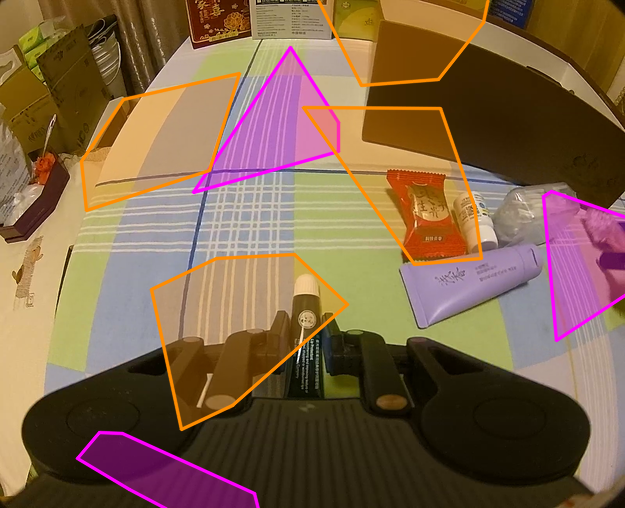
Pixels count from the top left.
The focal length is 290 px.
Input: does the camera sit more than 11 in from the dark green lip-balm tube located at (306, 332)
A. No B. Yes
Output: A
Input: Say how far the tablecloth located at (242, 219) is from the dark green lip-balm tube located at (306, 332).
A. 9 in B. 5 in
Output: B
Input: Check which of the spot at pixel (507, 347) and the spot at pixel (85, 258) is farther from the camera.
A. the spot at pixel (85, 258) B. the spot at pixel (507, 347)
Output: A
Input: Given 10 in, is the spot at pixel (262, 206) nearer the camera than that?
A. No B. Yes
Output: B
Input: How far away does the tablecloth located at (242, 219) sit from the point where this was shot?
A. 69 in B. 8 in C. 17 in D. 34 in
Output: B
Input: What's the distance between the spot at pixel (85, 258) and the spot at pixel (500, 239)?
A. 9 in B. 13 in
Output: B
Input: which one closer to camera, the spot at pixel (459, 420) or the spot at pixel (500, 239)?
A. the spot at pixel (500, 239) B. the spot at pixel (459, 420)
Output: B
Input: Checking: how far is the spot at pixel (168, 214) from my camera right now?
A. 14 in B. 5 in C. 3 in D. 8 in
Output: D
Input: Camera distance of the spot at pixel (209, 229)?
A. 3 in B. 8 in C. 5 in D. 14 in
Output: B
